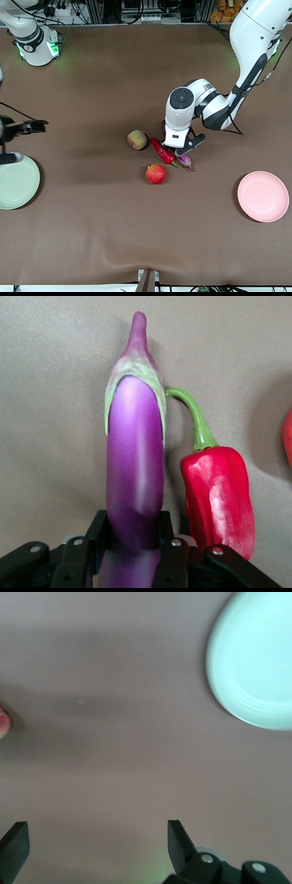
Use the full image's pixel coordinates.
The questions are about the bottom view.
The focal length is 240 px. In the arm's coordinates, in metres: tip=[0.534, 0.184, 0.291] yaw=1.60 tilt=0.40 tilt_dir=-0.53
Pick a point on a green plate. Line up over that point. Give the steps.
Green plate: at (264, 659)
Where the gripper would land: (141, 703)
Error right in the image ≈ 0.177 m
Error up in the image ≈ 0.079 m
Image right, in the arm's axes = (cos(yaw), sin(yaw)) = (cos(1.60), sin(1.60)) = (-0.029, 1.000)
Image up, in the arm's axes = (-sin(yaw), cos(yaw)) = (-1.000, -0.029)
Move = error right × image right + error up × image up = 0.177 × (-0.029, 1.000) + 0.079 × (-1.000, -0.029) = (-0.084, 0.175) m
Target = tip + move = (0.534, 0.184) + (-0.084, 0.175) = (0.450, 0.359) m
Distance to move = √((-0.084)² + 0.175²) = 0.194 m
Lined up already (within 0.02 m)? 0.194 ≥ 0.02, so no
